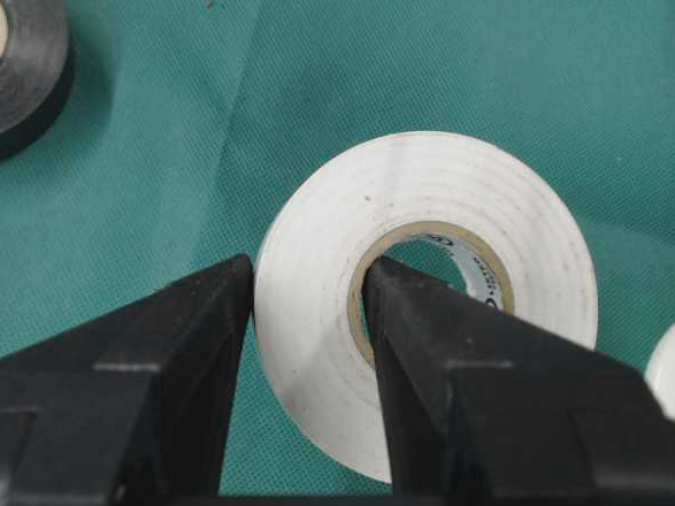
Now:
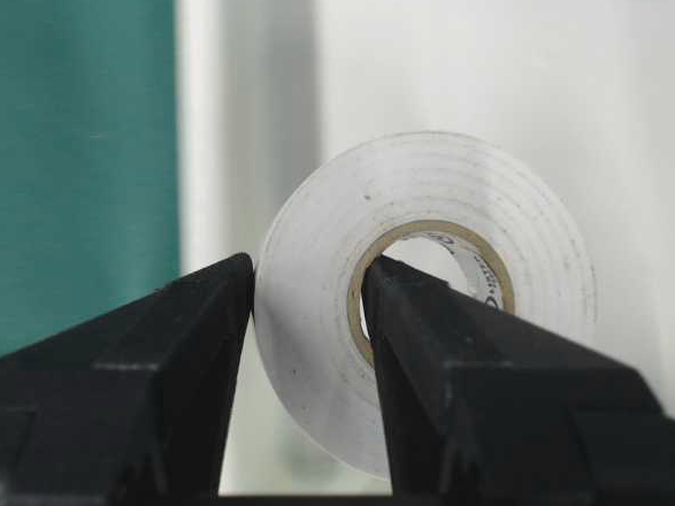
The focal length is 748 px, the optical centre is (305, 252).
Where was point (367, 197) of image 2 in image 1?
moved
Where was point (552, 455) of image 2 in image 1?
on the gripper
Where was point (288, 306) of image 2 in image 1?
moved
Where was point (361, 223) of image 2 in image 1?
moved
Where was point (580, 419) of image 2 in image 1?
on the gripper
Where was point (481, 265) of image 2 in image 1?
moved
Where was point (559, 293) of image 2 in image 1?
moved
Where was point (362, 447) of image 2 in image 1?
moved
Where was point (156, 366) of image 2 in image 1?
on the gripper
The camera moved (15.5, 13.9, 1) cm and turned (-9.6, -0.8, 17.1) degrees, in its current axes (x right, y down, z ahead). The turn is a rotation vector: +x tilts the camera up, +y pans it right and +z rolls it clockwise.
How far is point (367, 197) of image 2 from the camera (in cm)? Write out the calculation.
In image 1: it moved, so can't triangulate
Depth ≈ 15.4 cm
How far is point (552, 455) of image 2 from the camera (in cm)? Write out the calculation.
In image 1: it moves with the camera, so can't triangulate
Depth ≈ 7.8 cm
